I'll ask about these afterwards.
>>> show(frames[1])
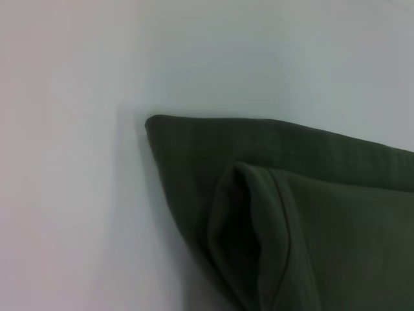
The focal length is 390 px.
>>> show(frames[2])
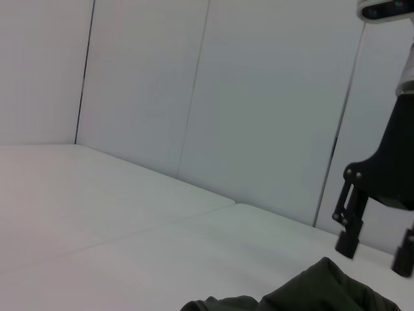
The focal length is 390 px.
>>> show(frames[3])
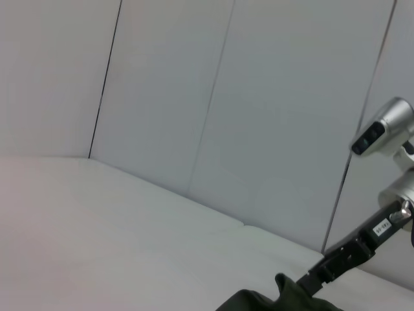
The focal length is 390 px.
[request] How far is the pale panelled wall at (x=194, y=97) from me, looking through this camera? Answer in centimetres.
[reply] Somewhere near 103.2 cm.
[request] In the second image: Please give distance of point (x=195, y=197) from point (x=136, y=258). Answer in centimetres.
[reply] roughly 36.8 cm
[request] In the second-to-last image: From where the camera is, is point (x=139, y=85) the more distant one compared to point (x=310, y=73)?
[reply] Yes.
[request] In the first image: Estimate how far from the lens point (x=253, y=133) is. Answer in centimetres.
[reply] Around 24.2 cm.
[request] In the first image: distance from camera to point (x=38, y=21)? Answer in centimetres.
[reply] Estimated at 19.2 cm.
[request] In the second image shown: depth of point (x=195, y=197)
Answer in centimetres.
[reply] I'd say 89.6 cm.
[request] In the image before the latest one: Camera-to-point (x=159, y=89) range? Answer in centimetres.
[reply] I'd estimate 104.3 cm.
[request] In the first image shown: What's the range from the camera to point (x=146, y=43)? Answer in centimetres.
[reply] It's about 22.2 cm away.
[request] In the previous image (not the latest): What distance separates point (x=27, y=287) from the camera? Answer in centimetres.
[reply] It's 42.5 cm away.
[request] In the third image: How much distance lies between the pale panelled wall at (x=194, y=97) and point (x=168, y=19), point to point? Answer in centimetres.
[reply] 23.2 cm
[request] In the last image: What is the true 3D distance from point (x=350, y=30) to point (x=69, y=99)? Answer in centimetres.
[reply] Estimated: 73.5 cm.
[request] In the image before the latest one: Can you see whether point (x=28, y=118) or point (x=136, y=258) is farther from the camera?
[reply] Point (x=28, y=118).
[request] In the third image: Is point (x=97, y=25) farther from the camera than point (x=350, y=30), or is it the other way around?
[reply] I think point (x=97, y=25).
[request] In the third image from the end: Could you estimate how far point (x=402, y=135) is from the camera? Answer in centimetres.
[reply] I'd say 33.3 cm.
